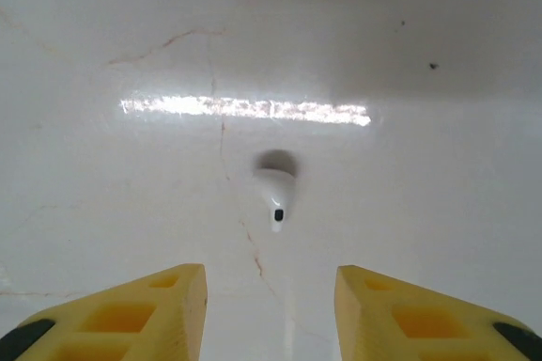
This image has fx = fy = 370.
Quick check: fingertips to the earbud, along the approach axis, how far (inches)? about 2.1 in
